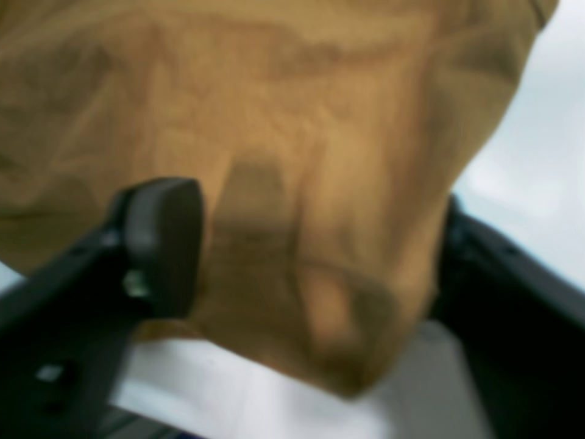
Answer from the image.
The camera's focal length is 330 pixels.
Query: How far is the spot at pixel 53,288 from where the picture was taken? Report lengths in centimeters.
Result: 5.9 cm
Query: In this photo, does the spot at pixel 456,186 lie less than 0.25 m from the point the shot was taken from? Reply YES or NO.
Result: YES
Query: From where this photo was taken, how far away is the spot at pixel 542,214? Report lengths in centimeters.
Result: 11.4 cm
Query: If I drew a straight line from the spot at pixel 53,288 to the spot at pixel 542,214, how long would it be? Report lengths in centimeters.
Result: 14.0 cm
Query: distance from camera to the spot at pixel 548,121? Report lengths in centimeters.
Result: 11.3 cm
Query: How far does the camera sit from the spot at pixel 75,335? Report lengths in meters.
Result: 0.063 m
